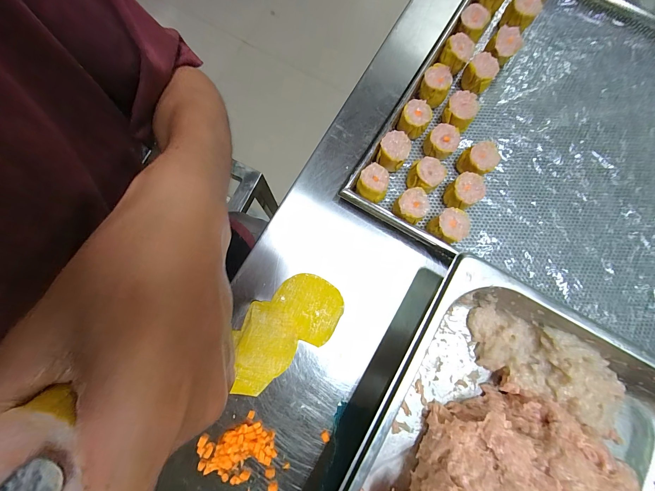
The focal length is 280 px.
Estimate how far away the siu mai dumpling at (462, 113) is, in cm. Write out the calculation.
Opposite edges: (469, 91), (452, 125)
True span: about 4.6 cm
Apparent span = sqrt((469 - 452)^2 + (125 - 91)^2) = 38 px
Depth = focal length * true span / apparent span = 280 * 4.6 / 38 = 33.9 cm
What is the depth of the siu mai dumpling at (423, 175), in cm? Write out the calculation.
Opposite edges: (409, 169), (444, 179)
True span: about 4.3 cm
Apparent span = sqrt((444 - 409)^2 + (179 - 169)^2) = 36 px
Depth = focal length * true span / apparent span = 280 * 4.3 / 36 = 33.4 cm
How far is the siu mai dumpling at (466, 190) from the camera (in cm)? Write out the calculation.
Opposite edges: (444, 192), (485, 192)
True span: about 4.8 cm
Apparent span = 485 - 444 = 41 px
Depth = focal length * true span / apparent span = 280 * 4.8 / 41 = 32.8 cm
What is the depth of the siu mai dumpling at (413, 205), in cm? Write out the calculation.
Opposite edges: (422, 189), (399, 218)
True span: about 4.2 cm
Apparent span = sqrt((422 - 399)^2 + (218 - 189)^2) = 37 px
Depth = focal length * true span / apparent span = 280 * 4.2 / 37 = 31.8 cm
